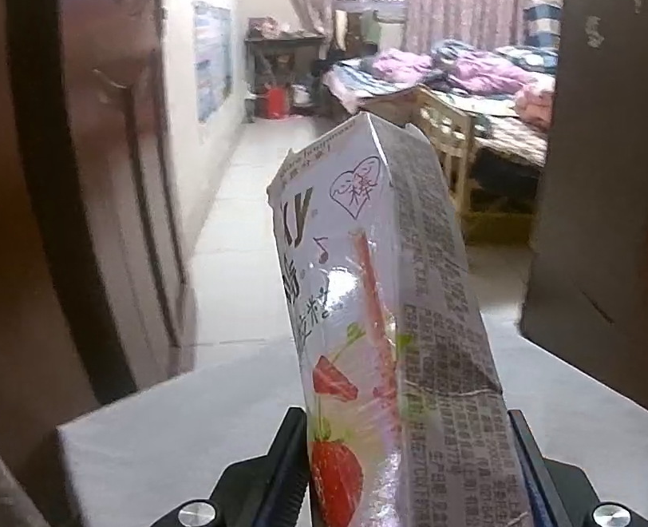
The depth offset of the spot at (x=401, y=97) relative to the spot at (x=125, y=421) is 171.0cm.
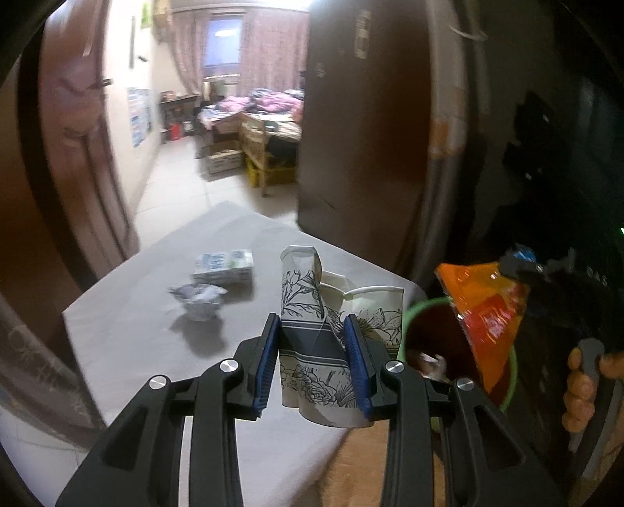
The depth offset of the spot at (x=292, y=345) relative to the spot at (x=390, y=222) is -43.8cm.
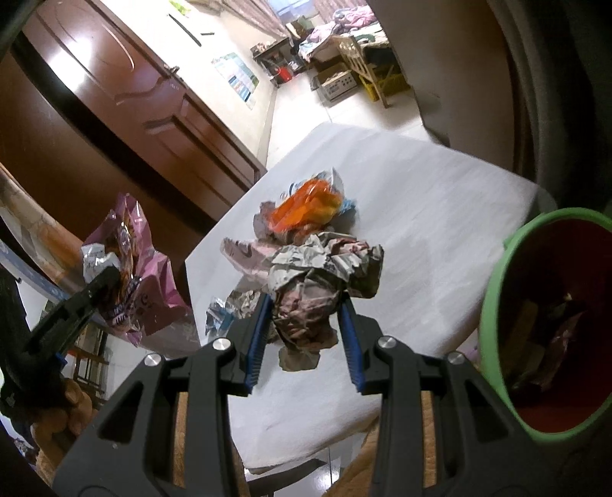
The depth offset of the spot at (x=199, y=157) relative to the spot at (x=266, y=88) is -196.3cm.
